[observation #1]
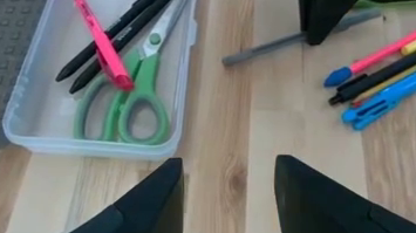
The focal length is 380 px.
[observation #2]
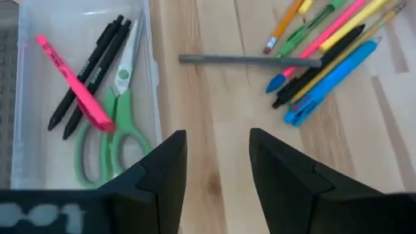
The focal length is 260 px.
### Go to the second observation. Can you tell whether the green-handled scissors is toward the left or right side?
left

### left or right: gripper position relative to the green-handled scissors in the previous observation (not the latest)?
right

